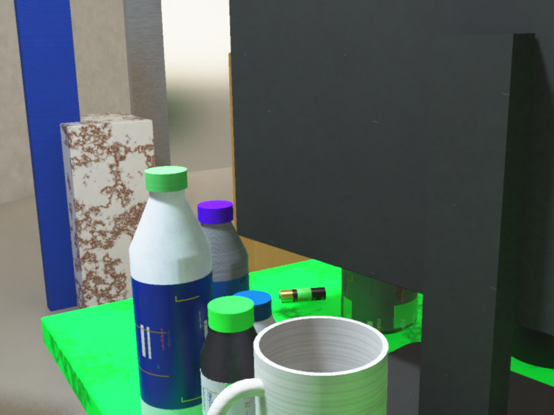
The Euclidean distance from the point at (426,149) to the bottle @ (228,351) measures 19.5 centimetres.
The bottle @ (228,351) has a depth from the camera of 42.4 centimetres.
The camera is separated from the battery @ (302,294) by 72.2 centimetres.
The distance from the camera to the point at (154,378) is 48.8 centimetres.
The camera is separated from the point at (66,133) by 240.1 centimetres.
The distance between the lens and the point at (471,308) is 43.3 centimetres.
